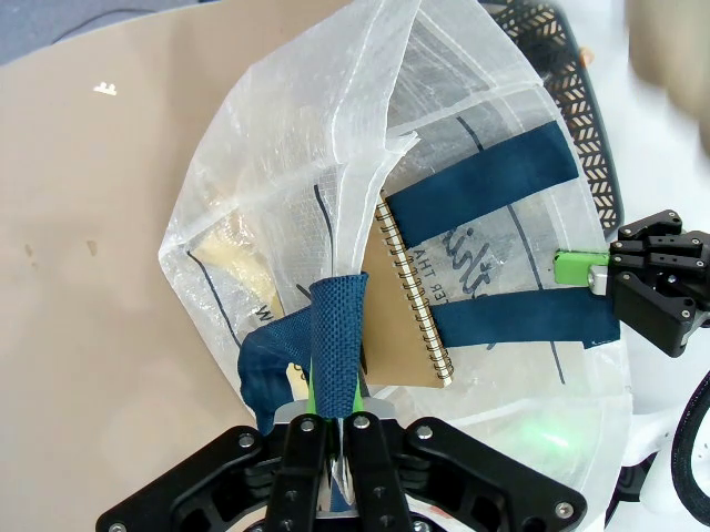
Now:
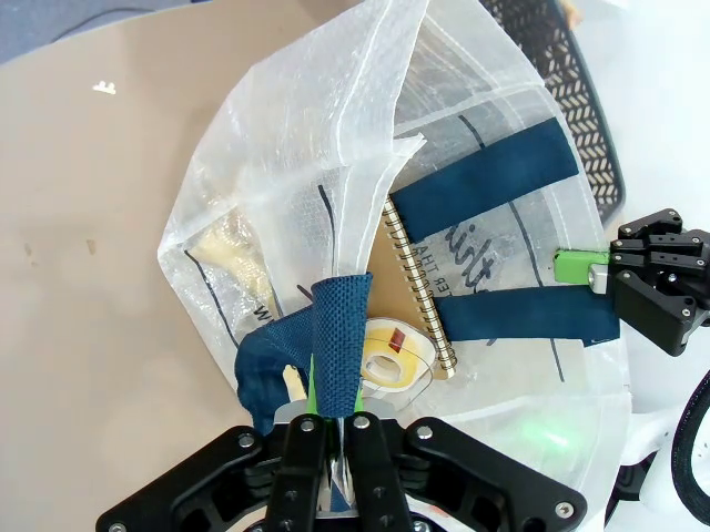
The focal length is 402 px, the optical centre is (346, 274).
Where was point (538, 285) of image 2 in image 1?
[538, 288]
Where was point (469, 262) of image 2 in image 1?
[467, 266]
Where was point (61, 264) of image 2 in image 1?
[62, 264]
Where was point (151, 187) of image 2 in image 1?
[151, 188]
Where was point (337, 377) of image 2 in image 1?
[335, 377]
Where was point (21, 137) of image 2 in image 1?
[22, 138]
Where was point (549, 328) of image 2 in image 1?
[549, 331]
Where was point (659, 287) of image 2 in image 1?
[659, 288]
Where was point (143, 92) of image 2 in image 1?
[144, 93]
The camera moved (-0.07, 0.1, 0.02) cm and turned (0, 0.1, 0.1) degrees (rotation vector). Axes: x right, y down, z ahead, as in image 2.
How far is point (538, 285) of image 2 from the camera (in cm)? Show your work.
Match in image 1: (538, 288)
Lens distortion: too large to triangulate
Depth by eye ≈ 25.5 cm
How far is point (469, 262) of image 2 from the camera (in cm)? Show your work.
Match in image 1: (467, 266)
Lens distortion: small
With the camera's turn undone = (467, 266) rotated by (0, -0.1, -0.1) degrees = (466, 266)
Disparity in y = 266 - 262 = 4 px, too small to triangulate
Depth by eye ≈ 26.6 cm
